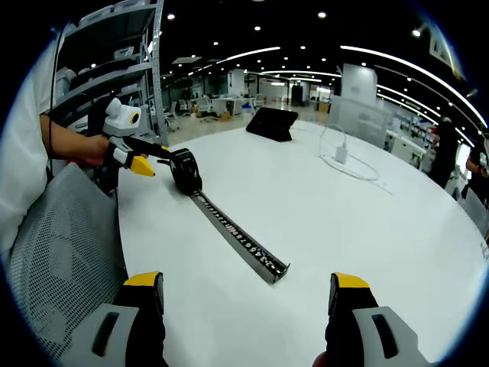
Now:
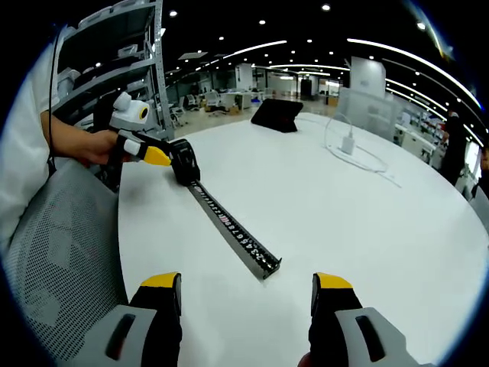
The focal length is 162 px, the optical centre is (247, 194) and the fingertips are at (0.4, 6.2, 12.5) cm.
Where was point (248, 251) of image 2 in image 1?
[258, 259]
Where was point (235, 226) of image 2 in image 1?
[243, 236]
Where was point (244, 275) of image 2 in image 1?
[254, 281]
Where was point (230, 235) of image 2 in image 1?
[238, 244]
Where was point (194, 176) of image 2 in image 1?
[196, 185]
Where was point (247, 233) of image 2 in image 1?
[254, 242]
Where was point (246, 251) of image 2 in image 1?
[255, 259]
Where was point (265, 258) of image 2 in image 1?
[274, 264]
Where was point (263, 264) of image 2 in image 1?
[272, 270]
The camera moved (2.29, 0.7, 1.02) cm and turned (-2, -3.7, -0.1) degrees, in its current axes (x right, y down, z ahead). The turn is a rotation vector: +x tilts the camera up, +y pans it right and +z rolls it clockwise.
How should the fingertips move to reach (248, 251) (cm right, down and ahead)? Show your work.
Same point in image 1: (258, 259)
Lens distortion: small
Without the rotation = (258, 259) rotated by (2, 3.7, 0.1) degrees = (268, 253)
Parallax in x = 268 - 248 = 20 px
Pixels from centre = 268 - 247 = 21 px
Depth = (focal length * move right - pixels from centre * move ahead) / parallax = (162 * 2.29 - 21 * 1.02) / 20 = (370.98 - 21.42) / 20 = 349.56 / 20 = 17.5 cm
Right of the camera: about 0.2 cm
Down from the camera: about 6.5 cm
From the fingertips = (right, down, depth) - fingertips = (0.2, 6.5, 17.5) - (0.4, 6.2, 12.5) = (-0.2, 0.3, 5.0) cm
Is that point where the fingertips would close? no
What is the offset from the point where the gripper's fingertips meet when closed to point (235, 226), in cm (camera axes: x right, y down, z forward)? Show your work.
Same point in image 1: (243, 236)
Lens distortion: small
Without the rotation = (243, 236) rotated by (2, 3.7, 0.1) degrees = (253, 230)
Parallax in x = 253 - 235 = 18 px
Pixels from centre = 253 - 247 = 6 px
Depth = (focal length * move right - pixels from centre * move ahead) / parallax = (162 * 2.29 - 6 * 1.02) / 18 = (370.98 - 6.12) / 18 = 364.86 / 18 = 20.3 cm
Right of the camera = (x - centre x) * depth / focal length = (235 - 247) * 20.3 / 162 = -1.5 cm
Down from the camera = (y - centre y) * depth / focal length = (226 - 194) * 20.3 / 162 = 4.0 cm
From the fingertips = (right, down, depth) - fingertips = (-1.5, 4.0, 20.3) - (0.4, 6.2, 12.5) = (-1.9, -2.2, 7.8) cm
Is that point where the fingertips would close? no
